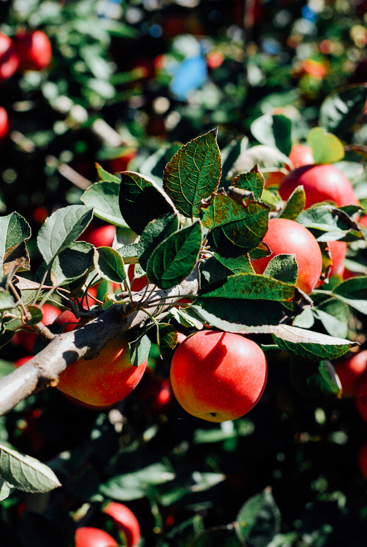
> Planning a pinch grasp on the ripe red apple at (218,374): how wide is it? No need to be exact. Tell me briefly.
From the image, the width of the ripe red apple at (218,374) is estimated at 7cm.
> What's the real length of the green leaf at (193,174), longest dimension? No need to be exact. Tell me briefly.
In the real world, the longest dimension of the green leaf at (193,174) is about 6cm.
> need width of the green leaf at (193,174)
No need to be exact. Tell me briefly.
The width of the green leaf at (193,174) is 4cm.
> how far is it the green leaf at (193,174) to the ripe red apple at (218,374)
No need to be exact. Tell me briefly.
The distance from the green leaf at (193,174) to the ripe red apple at (218,374) is 15cm.
